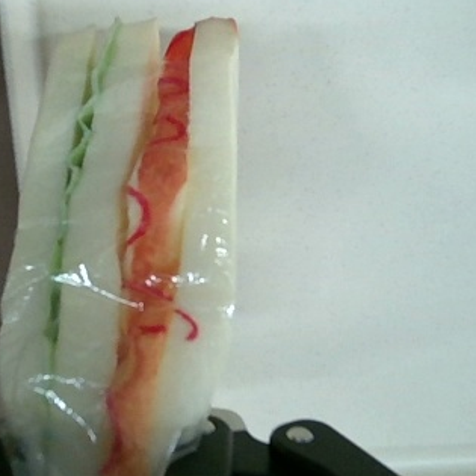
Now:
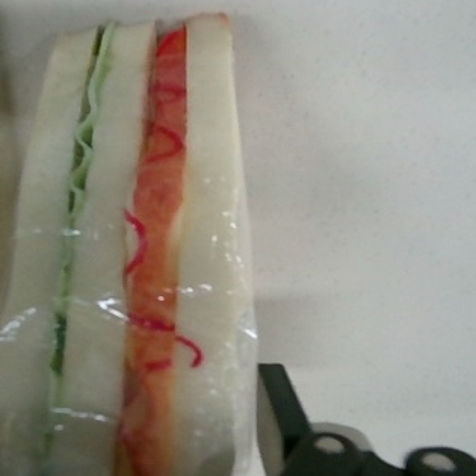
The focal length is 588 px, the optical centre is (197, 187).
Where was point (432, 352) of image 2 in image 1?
[394, 294]
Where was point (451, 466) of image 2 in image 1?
on the gripper
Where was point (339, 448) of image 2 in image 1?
on the gripper
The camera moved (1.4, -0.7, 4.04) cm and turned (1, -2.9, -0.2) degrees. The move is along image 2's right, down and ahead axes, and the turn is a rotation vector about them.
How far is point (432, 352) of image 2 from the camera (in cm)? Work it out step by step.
Same point in image 1: (394, 294)
Lens distortion: small
Without the rotation = (394, 294) rotated by (-1, 2.9, 0.2) degrees = (428, 307)
Shift in y = 307 - 352 = -45 px
Pixels from centre = 307 - 187 = 120 px
Depth = (focal length * move down - pixels from centre * move ahead) / shift = (588 * (-0.7) - 120 * 4.04) / (-45) = (-411.6 - 484.8) / (-45) = -896.4 / (-45) = 19.9 cm
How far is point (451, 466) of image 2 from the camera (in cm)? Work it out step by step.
Same point in image 1: it moves with the camera, so can't triangulate
Estimated depth: about 10.0 cm
